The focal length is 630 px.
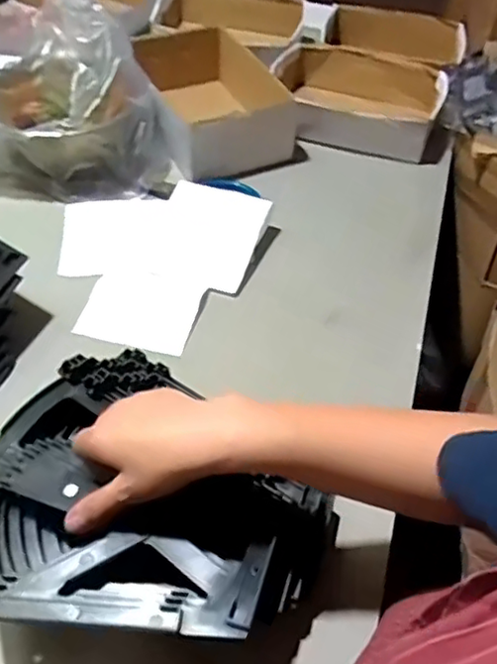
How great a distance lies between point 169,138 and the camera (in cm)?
90.9

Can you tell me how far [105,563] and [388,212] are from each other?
68.9 centimetres

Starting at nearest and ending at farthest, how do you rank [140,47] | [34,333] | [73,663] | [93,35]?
[73,663] < [34,333] < [93,35] < [140,47]

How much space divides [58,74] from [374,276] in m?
0.527

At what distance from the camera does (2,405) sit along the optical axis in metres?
0.644

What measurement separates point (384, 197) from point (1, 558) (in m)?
0.717

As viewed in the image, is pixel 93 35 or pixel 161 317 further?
pixel 93 35

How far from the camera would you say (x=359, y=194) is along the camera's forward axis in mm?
947

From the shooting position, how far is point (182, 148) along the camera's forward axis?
0.907m

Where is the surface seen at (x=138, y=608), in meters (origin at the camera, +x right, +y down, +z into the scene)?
(-0.075, 0.187, 0.422)

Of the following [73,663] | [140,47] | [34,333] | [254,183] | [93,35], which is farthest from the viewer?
[140,47]

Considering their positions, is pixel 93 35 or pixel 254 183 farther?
pixel 254 183

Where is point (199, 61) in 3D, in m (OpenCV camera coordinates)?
(-0.079, -0.442, 1.062)

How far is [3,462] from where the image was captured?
513 millimetres

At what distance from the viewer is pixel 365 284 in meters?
0.999

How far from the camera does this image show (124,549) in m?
0.456

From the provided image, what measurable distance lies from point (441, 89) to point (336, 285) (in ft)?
1.141

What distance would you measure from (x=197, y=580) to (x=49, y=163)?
591 millimetres

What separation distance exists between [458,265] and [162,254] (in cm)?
49.8

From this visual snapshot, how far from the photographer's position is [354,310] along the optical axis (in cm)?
102.0

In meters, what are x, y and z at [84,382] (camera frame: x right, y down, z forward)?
(-0.145, 0.045, 0.565)

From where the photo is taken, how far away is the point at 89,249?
2.590ft

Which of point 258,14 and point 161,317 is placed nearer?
point 161,317
